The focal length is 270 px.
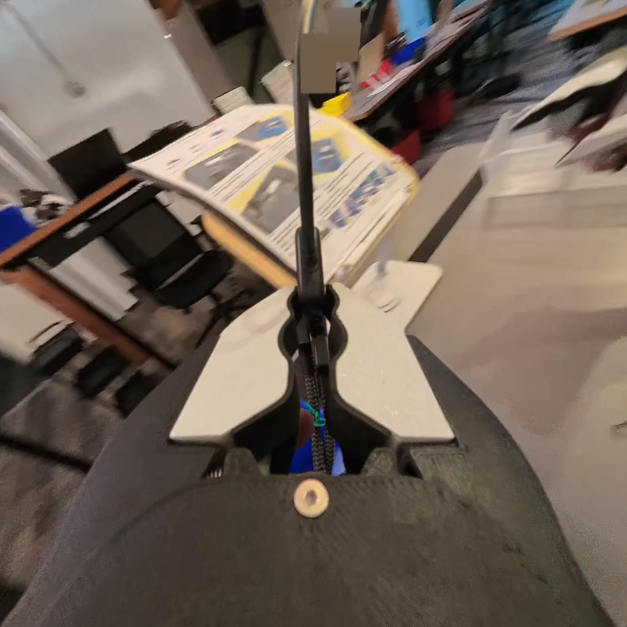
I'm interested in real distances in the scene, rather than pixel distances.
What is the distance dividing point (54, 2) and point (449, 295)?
4.972m

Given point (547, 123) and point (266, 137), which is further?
point (266, 137)

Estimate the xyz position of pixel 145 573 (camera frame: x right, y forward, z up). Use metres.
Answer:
(-0.025, 0.042, -0.039)

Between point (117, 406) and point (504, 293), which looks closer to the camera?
point (504, 293)

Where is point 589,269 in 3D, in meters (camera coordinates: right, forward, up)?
(0.422, 0.416, 0.069)

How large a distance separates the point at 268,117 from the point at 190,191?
22.8 centimetres

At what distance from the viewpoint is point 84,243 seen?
3.851 ft

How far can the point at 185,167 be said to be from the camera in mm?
443

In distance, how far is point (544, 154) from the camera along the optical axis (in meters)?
0.507

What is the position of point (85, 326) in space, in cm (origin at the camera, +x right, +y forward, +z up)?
(-174.9, 208.7, -8.6)

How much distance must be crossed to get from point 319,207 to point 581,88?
1.029 feet

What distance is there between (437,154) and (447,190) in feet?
8.081

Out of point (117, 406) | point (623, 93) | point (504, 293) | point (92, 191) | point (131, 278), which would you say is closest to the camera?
point (623, 93)

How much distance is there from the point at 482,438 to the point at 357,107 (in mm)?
2831

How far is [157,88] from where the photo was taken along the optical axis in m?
3.525

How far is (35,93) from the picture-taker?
2866 mm

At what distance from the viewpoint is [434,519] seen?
0.154 ft

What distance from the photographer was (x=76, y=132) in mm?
3129

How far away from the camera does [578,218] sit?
48.7 centimetres

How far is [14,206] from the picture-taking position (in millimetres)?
1013

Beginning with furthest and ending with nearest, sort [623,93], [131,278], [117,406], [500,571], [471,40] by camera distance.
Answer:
[471,40] → [117,406] → [131,278] → [623,93] → [500,571]

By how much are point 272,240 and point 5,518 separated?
2874 millimetres
